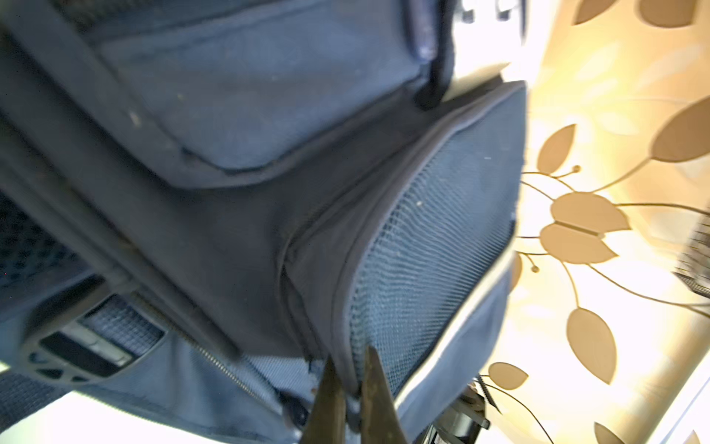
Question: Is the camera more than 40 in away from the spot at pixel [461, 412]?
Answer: No

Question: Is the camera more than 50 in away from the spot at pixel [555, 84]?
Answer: No

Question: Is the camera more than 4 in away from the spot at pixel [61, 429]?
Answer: Yes

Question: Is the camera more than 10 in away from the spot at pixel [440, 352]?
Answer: No

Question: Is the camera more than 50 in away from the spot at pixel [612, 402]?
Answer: No

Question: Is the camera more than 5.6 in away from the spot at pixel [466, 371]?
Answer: Yes

